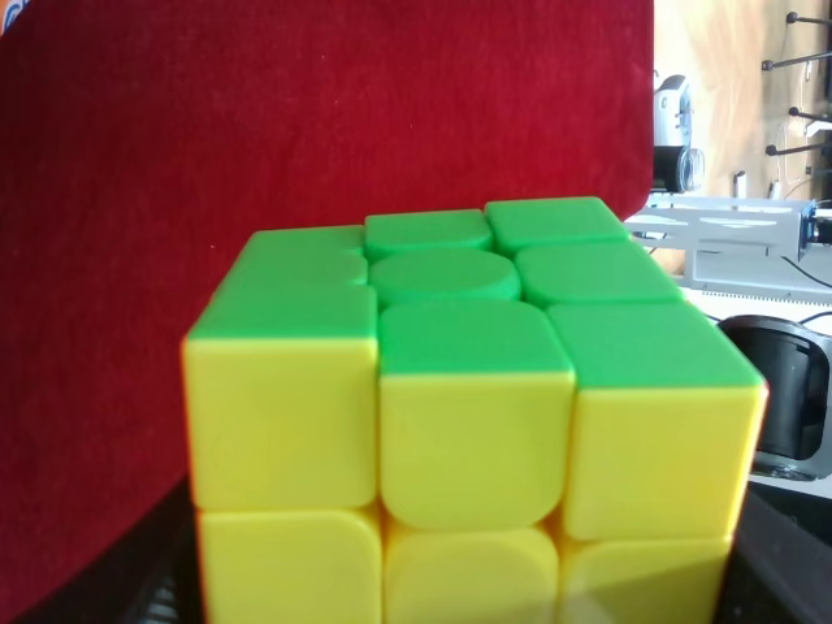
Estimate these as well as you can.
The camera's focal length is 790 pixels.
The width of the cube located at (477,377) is 17 mm.
